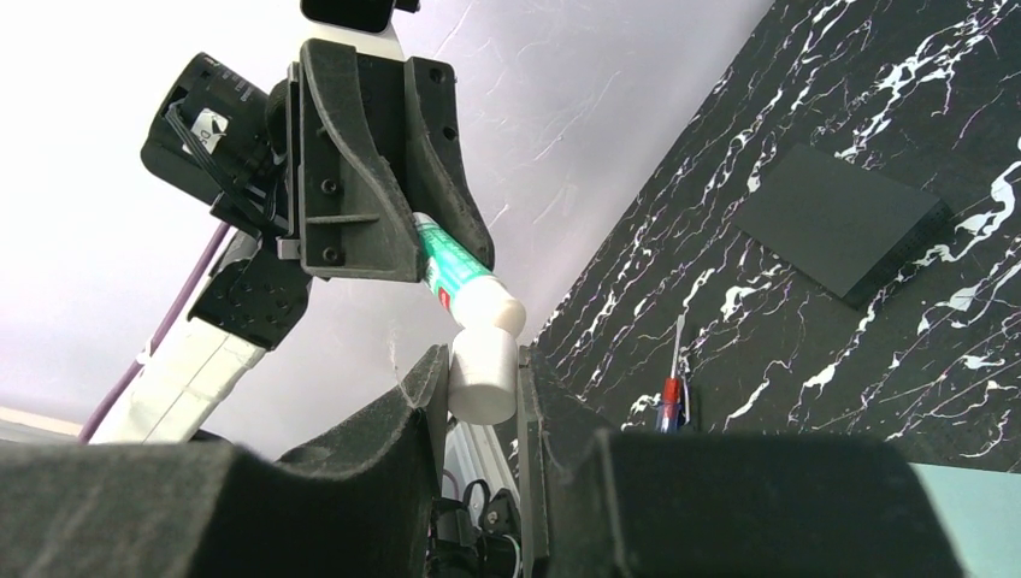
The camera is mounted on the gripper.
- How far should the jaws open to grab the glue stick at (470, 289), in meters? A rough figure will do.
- 0.02 metres
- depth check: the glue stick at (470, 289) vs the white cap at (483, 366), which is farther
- the glue stick
